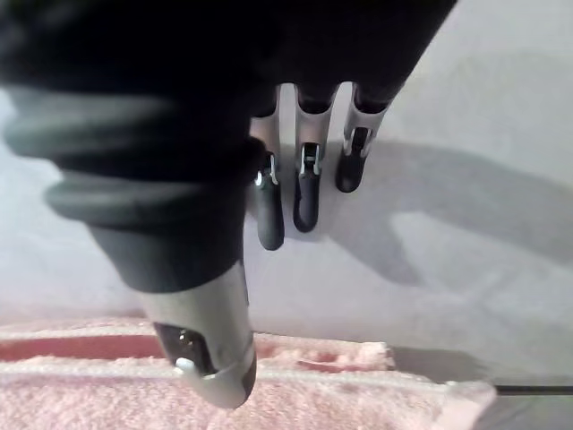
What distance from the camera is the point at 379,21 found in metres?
0.05

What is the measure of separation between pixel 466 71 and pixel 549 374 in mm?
264

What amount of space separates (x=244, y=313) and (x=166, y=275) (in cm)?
2.6

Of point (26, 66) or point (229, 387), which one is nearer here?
point (26, 66)

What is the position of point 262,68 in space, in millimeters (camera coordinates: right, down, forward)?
(-3, -29, 49)

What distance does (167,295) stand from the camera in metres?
0.06

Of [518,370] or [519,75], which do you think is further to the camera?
[518,370]

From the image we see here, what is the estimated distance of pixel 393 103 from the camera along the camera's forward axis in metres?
0.11

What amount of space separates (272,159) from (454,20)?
8.5 centimetres

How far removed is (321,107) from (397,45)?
0.05 m

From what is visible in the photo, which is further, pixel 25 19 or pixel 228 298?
pixel 228 298

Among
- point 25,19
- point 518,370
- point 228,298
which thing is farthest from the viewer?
point 518,370

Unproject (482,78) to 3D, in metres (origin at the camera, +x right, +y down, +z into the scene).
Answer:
(0.082, -0.060, 0.108)

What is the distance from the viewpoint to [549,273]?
0.537 feet

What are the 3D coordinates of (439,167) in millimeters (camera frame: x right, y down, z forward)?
(74, -27, 125)

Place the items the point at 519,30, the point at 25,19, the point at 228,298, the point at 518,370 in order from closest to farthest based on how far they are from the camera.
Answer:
the point at 25,19 → the point at 228,298 → the point at 519,30 → the point at 518,370

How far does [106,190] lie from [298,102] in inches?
3.12

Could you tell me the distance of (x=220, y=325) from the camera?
0.07m

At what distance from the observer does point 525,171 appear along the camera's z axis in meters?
0.13

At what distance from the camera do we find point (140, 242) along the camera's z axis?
51 millimetres

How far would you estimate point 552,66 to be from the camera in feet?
0.35

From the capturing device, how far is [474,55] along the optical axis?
10.4 centimetres

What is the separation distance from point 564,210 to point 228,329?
18.7 cm
